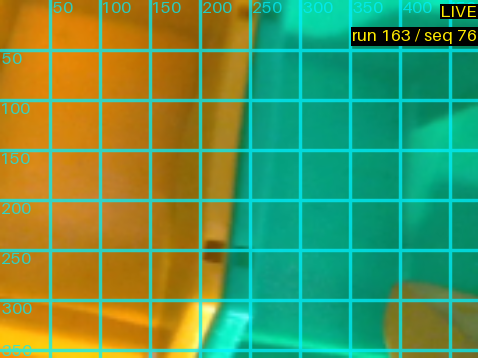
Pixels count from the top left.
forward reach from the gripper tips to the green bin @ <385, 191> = 0.14 m
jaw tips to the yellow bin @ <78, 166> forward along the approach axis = 0.13 m
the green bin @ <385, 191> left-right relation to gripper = right
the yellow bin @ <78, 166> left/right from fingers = 0.05 m to the left
